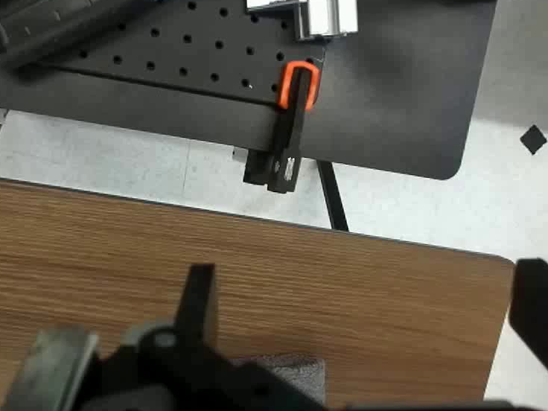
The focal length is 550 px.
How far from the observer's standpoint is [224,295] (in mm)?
493

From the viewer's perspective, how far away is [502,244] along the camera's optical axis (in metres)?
1.312

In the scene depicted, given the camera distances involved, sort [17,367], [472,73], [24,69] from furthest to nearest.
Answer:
[472,73] → [17,367] → [24,69]

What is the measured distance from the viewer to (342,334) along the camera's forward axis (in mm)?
523

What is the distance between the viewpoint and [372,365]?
0.536 m

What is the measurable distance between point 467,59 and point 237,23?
0.701 ft

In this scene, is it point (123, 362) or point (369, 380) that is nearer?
point (123, 362)

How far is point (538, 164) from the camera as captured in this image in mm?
1291

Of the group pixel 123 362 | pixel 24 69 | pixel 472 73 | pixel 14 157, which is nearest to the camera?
pixel 123 362

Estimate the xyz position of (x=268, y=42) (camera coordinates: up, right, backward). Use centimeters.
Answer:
(13.4, -0.5, -45.5)

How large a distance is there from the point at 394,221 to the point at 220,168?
1.354 ft

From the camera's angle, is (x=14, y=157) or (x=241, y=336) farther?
(x=14, y=157)

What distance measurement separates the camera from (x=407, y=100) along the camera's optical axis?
496mm

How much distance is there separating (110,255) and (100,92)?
0.443ft

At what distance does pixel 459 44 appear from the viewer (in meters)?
0.497

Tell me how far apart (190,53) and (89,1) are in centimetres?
8.3

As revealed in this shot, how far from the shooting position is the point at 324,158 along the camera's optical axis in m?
0.488

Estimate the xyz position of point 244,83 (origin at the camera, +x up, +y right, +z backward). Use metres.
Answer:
(0.102, -0.025, -0.461)

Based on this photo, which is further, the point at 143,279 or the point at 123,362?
the point at 143,279

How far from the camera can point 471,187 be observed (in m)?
1.270

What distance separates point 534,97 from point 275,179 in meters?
1.029

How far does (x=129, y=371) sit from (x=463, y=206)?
4.123 feet

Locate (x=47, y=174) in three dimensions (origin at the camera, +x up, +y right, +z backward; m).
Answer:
(0.062, -0.455, -1.104)
